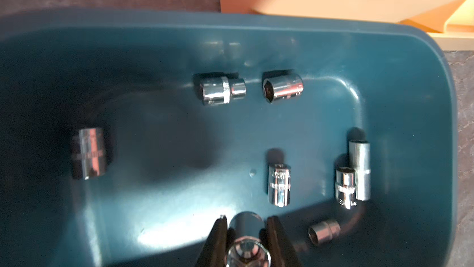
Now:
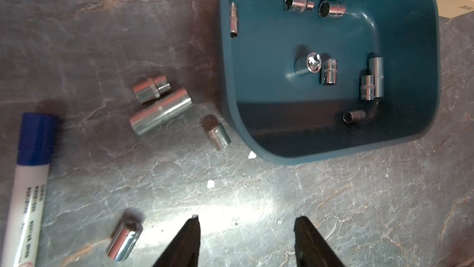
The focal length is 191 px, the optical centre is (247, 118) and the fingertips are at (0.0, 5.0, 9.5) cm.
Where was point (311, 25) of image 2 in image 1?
[250, 112]
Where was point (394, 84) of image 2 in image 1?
[387, 180]
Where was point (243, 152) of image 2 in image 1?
out of view
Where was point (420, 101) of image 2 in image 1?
[424, 227]
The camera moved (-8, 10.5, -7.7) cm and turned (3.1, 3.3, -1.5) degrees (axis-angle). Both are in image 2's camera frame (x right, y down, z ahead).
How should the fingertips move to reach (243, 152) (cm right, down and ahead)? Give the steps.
Same point in image 1: out of view, so can't triangulate
Estimated depth ≈ 19.2 cm
Right of the camera ≈ -0.4 cm
Down from the camera ≈ 3.2 cm
Offset = (right, down, depth) - fingertips = (-0.4, 3.2, 19.2) - (0.0, 5.0, 9.5) = (-0.4, -1.8, 9.7) cm
If I closed now, would that point be between the fingertips? no
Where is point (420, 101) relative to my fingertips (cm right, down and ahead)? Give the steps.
Same point in image 1: (424, 227)
Lens distortion: small
Without the rotation = (424, 227) rotated by (-3.1, -3.3, 1.5) degrees = (407, 240)
Disparity in y = 240 - 101 = 139 px
Pixels from centre = 240 - 118 = 122 px
Depth = (focal length × move down - pixels from centre × move ahead) / disparity = (191 × 10.5 - 122 × (-7.7)) / 139 = (2005.5 - (-939.4)) / 139 = 2944.9 / 139 = 21.2 cm
Right of the camera ≈ 19.3 cm
Down from the camera ≈ -1.7 cm
Offset = (right, down, depth) - fingertips = (19.3, -1.7, 21.2) - (0.0, 5.0, 9.5) = (19.3, -6.7, 11.7) cm
If I closed now, would that point be between the fingertips? no
